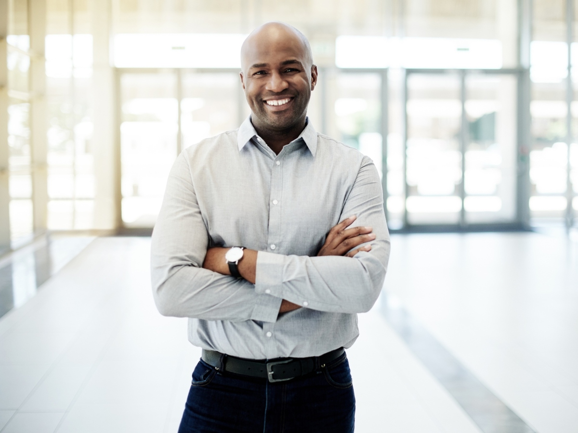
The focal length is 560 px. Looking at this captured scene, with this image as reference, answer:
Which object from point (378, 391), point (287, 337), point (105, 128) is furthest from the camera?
point (105, 128)

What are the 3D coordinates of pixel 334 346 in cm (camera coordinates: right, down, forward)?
(12, 34, 145)

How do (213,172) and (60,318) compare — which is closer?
(213,172)

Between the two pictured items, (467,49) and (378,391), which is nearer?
(378,391)

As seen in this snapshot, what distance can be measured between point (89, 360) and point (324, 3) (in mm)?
7618

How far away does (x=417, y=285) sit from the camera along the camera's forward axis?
19.2ft

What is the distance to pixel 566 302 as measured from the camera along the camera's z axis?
202 inches

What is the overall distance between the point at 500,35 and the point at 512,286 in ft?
19.3

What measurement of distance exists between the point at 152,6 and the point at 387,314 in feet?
22.9

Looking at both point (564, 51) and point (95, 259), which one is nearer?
point (95, 259)

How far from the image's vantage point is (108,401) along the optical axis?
3141mm

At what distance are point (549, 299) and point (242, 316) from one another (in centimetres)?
465

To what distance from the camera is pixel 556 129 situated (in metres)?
9.96

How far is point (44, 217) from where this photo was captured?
6395mm

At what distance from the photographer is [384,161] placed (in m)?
9.77

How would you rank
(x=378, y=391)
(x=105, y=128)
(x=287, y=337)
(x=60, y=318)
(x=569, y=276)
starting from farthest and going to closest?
(x=105, y=128) > (x=569, y=276) > (x=60, y=318) > (x=378, y=391) > (x=287, y=337)

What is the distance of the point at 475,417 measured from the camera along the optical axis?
2945 millimetres

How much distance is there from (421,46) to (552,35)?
231 centimetres

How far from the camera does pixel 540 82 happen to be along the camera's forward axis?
388 inches

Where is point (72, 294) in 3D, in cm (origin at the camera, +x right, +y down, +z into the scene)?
(-209, 75, 541)

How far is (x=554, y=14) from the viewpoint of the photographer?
9844mm

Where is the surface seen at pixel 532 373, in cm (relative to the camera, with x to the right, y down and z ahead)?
(153, 99, 353)

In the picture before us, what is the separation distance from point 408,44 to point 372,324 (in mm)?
6571
